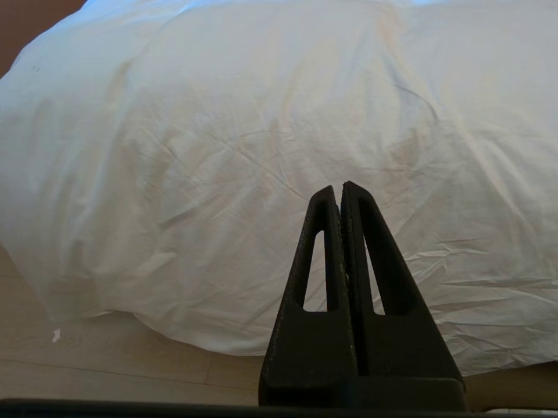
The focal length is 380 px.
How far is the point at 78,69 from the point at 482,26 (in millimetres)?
506

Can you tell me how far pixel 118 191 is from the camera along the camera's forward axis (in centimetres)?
47.5

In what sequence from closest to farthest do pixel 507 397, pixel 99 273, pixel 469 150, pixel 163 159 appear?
pixel 469 150
pixel 163 159
pixel 99 273
pixel 507 397

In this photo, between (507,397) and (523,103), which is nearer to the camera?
(523,103)

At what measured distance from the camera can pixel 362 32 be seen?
1.532ft

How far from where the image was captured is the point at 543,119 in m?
0.375

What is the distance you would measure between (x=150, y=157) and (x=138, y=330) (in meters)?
0.528

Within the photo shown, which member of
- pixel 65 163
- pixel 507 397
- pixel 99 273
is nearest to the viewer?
pixel 65 163

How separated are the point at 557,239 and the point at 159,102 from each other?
0.457 metres

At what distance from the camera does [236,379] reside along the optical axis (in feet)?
2.460

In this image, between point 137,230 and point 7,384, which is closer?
point 137,230

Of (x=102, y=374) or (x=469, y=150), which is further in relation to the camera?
(x=102, y=374)

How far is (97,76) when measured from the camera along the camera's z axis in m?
0.466

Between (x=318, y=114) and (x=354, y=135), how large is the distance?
0.153 feet

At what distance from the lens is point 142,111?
17.58 inches

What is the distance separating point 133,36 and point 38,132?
0.545ft

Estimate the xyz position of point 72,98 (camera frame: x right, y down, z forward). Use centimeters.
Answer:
(-24.2, -13.0, 46.7)

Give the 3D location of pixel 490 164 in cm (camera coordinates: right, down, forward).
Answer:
(21.9, -4.6, 37.5)

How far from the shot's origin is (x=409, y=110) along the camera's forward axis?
39.8cm

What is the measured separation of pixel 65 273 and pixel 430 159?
513mm

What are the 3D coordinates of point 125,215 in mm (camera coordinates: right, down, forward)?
(-188, 8, 487)

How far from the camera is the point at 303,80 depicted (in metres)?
0.431

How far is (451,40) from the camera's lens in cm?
44.9
